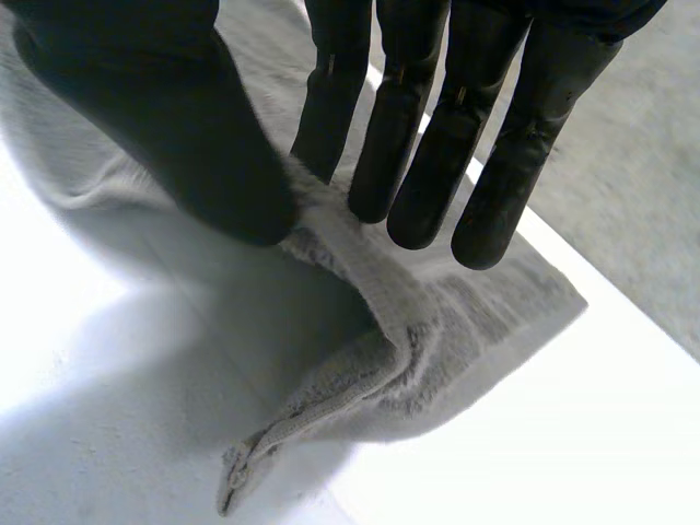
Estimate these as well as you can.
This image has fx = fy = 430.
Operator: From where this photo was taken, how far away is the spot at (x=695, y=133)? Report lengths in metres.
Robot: 0.484 m
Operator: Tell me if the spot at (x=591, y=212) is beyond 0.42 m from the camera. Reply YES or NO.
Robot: YES
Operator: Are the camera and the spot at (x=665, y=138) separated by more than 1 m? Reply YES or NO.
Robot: NO
